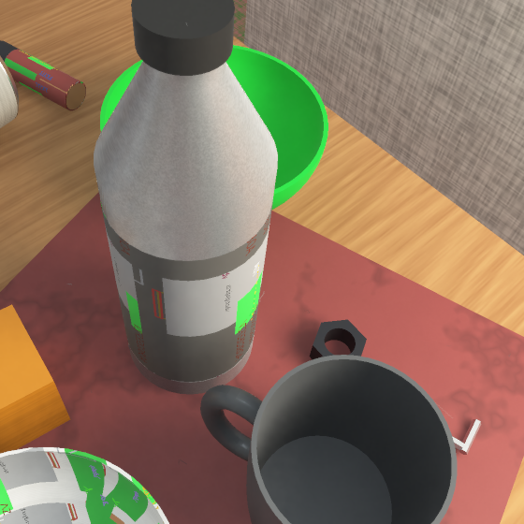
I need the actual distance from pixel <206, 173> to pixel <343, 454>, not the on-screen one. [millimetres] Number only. 175
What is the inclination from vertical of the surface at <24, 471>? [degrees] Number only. 15
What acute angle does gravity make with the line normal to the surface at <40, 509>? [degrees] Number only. 42
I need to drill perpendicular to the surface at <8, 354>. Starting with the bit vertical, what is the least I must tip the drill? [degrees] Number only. 0
